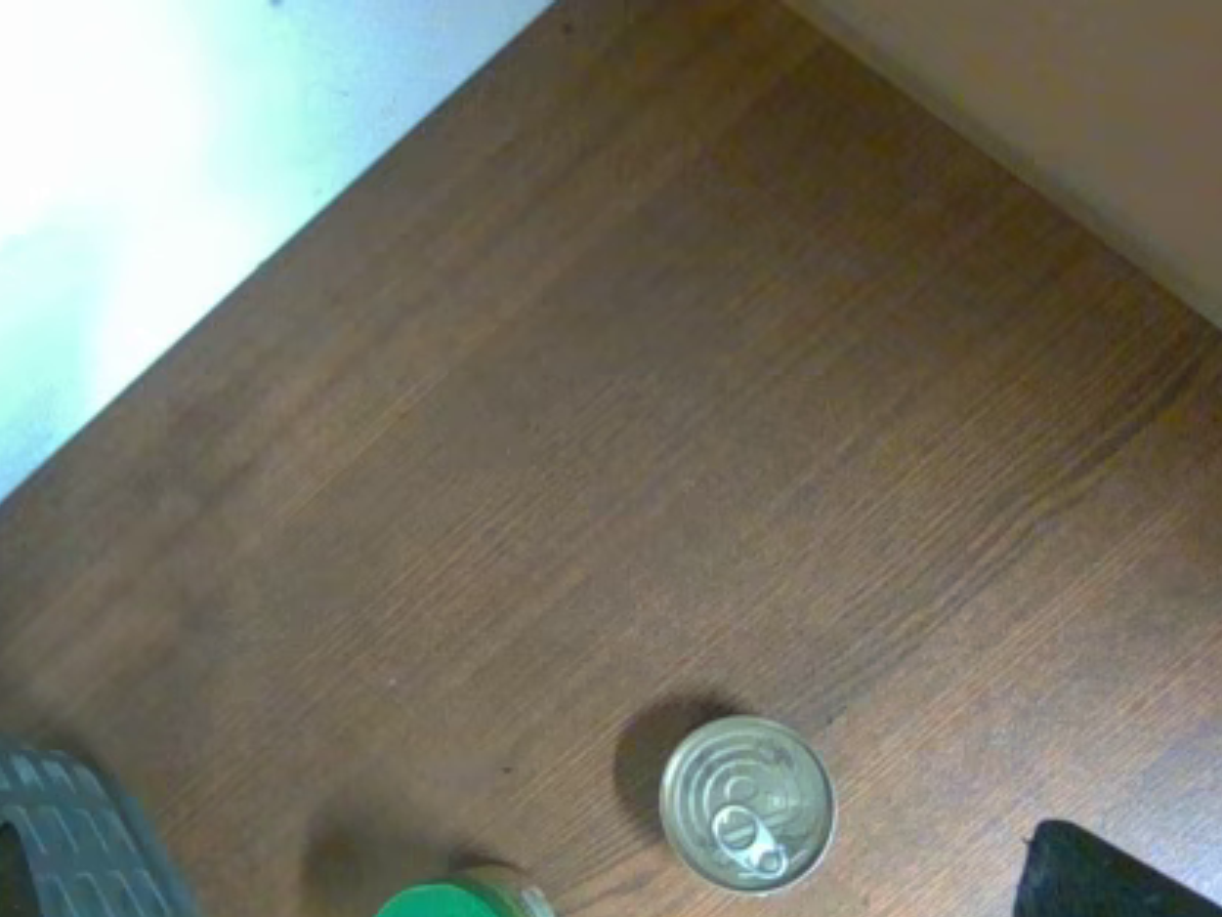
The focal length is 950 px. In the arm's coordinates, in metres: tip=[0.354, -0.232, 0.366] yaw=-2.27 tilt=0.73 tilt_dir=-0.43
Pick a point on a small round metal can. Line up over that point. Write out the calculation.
Small round metal can: at (748, 792)
Going straight down, the gripper lands at: (717, 806)
Offset right in the picture ≈ 0.015 m
Offset up in the picture ≈ 0.006 m
Picture right, in the arm's axes = (cos(yaw), sin(yaw)) = (cos(-2.27), sin(-2.27)) = (-0.644, -0.765)
Picture up, in the arm's axes = (-sin(yaw), cos(yaw)) = (0.765, -0.644)
Move = offset right × picture right + offset up × picture up = 0.015 × (-0.644, -0.765) + 0.006 × (0.765, -0.644) = (-0.005, -0.015) m
Goal = tip + move = (0.354, -0.232) + (-0.005, -0.015) = (0.349, -0.247) m
Length of the move = √((-0.005)² + (-0.015)²) = 0.016 m
Already lined up (within 0.02 m)? 0.016 < 0.02, so yes
